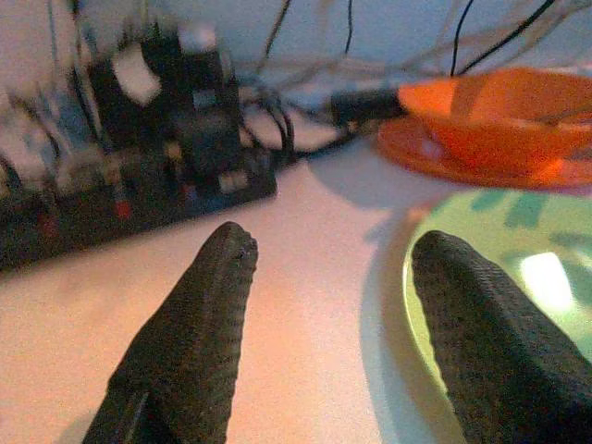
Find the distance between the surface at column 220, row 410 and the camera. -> 0.070m
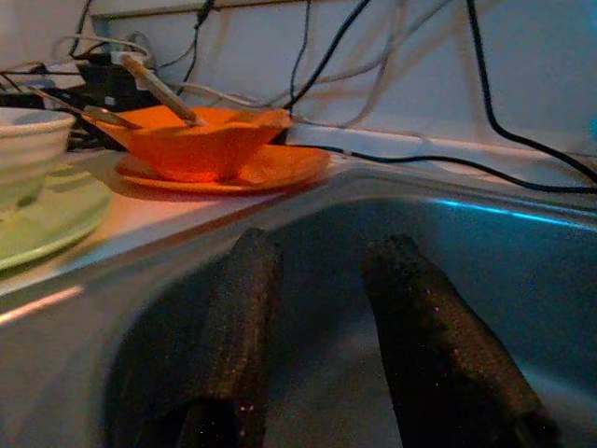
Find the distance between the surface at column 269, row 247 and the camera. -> 0.090m
